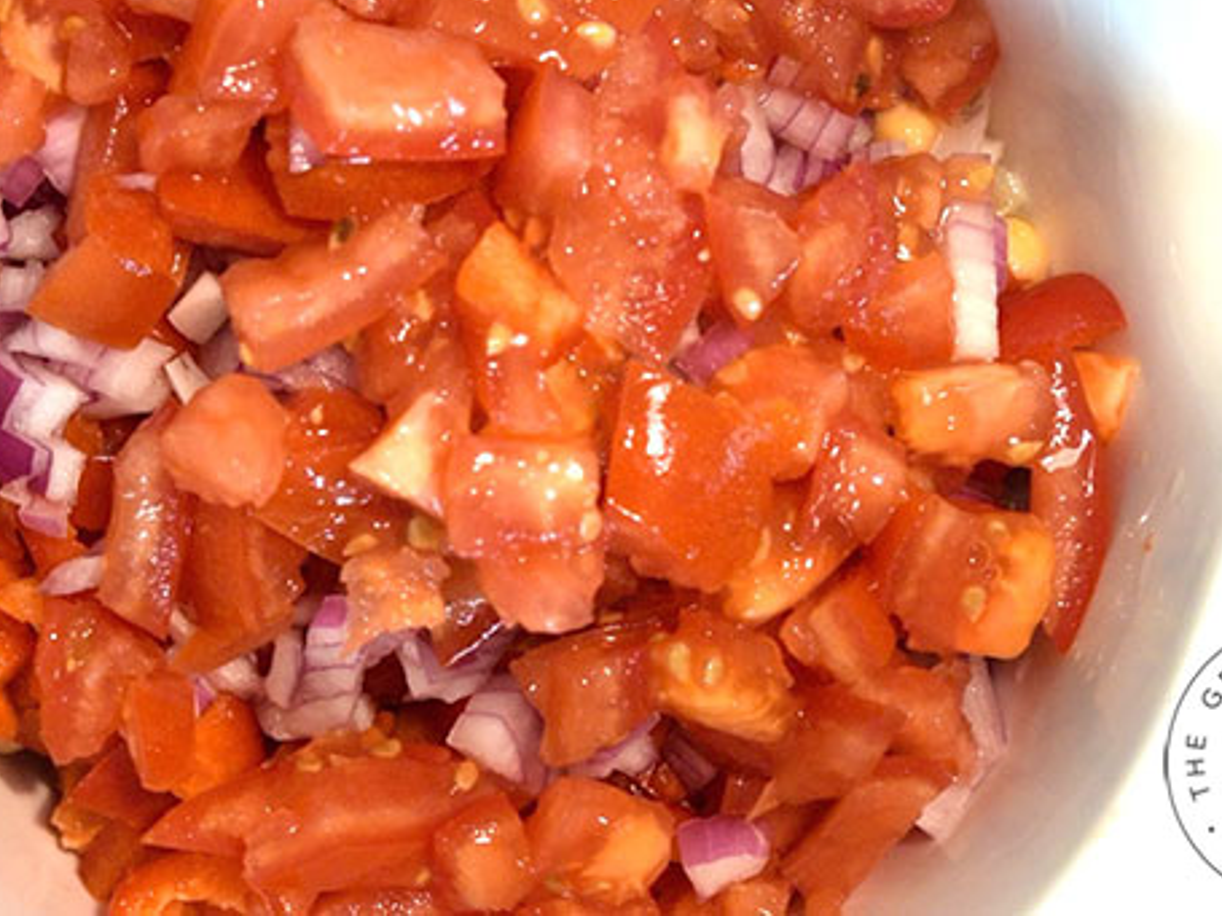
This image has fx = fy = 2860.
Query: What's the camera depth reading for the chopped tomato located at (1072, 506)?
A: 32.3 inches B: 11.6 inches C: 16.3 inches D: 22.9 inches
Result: B
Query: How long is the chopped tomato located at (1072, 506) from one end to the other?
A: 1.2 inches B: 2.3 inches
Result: A
